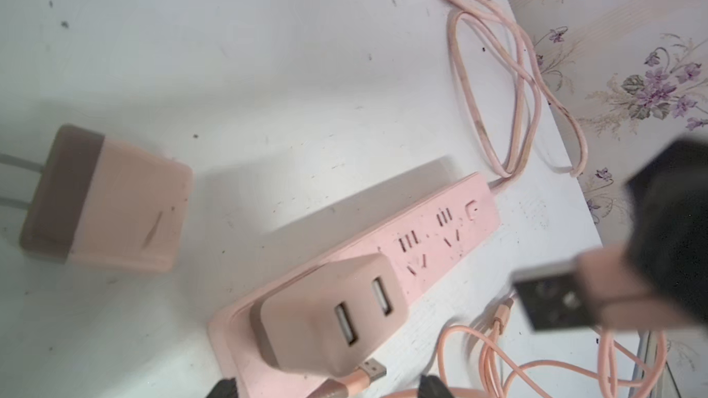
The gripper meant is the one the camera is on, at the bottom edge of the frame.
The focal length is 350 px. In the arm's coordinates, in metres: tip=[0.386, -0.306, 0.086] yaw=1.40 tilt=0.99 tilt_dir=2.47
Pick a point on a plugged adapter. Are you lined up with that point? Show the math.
Plugged adapter: pixel (321, 323)
Going straight down, the gripper lands at: (255, 378)
Offset right in the picture ≈ 0.000 m
Offset up in the picture ≈ 0.017 m
Picture right, in the arm's axes = (cos(yaw), sin(yaw)) = (cos(1.40), sin(1.40)) = (0.170, 0.985)
Picture up, in the arm's axes = (-sin(yaw), cos(yaw)) = (-0.985, 0.170)
Move = offset right * picture right + offset up * picture up = 0.000 * (0.170, 0.985) + 0.017 * (-0.985, 0.170) = (-0.017, 0.003) m
Goal = tip + move = (0.386, -0.306) + (-0.017, 0.003) = (0.369, -0.303) m
Distance to move = sqrt((-0.017)^2 + 0.003^2) = 0.017 m
Lined up (within 0.02 m)? 0.017 < 0.02, so yes
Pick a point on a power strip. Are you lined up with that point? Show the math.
Power strip: pixel (438, 229)
Going straight down, the gripper lands at: (255, 378)
Offset right in the picture ≈ 0.120 m
Offset up in the picture ≈ 0.074 m
Picture right, in the arm's axes = (cos(yaw), sin(yaw)) = (cos(1.40), sin(1.40)) = (0.170, 0.985)
Picture up, in the arm's axes = (-sin(yaw), cos(yaw)) = (-0.985, 0.170)
Move = offset right * picture right + offset up * picture up = 0.120 * (0.170, 0.985) + 0.074 * (-0.985, 0.170) = (-0.052, 0.131) m
Goal = tip + move = (0.386, -0.306) + (-0.052, 0.131) = (0.334, -0.175) m
Distance to move = sqrt((-0.052)^2 + 0.131^2) = 0.141 m
Lined up (within 0.02 m)? 0.141 >= 0.02, so no
